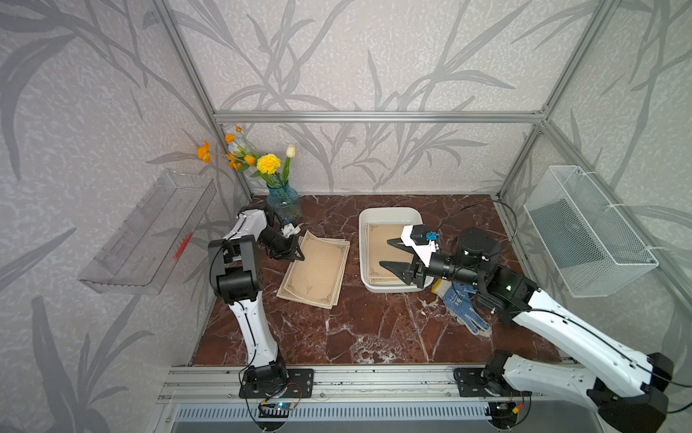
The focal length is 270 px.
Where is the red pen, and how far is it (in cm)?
(184, 242), 67.4 cm
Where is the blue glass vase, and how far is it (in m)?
(281, 193), 1.040 m
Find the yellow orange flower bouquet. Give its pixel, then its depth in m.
(240, 152), 1.015 m
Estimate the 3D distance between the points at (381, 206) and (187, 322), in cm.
82.1
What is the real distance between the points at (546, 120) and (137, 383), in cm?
147.6
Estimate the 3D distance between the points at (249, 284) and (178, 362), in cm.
51.7
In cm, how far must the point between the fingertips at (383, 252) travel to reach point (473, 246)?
20.3
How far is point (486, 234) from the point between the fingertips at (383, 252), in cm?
22.0
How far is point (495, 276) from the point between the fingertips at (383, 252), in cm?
23.1
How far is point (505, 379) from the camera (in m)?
0.628
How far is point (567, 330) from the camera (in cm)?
43.3
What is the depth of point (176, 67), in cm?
79.8
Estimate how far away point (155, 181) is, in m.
0.726
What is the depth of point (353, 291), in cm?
93.2
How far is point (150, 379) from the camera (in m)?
0.713
